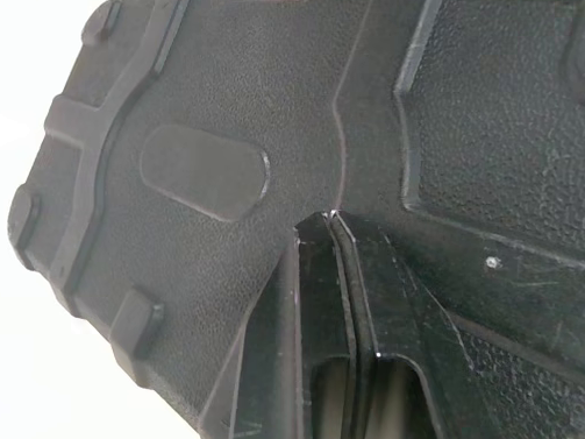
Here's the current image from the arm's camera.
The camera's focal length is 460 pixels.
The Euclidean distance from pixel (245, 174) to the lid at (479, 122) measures 7 centimetres.
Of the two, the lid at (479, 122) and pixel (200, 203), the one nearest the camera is the lid at (479, 122).
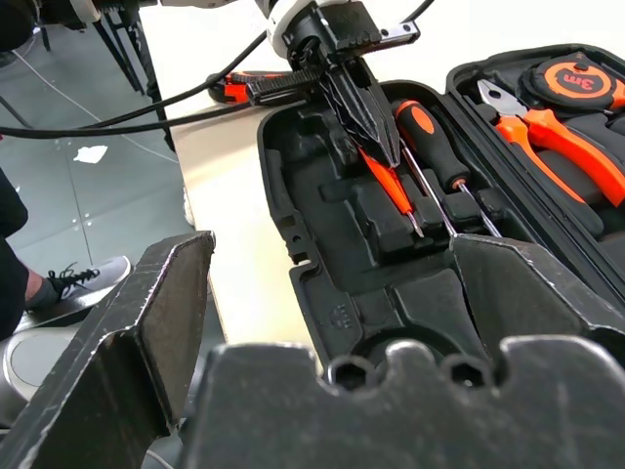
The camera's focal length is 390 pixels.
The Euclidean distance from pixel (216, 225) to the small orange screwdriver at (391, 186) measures 11 centimetres.
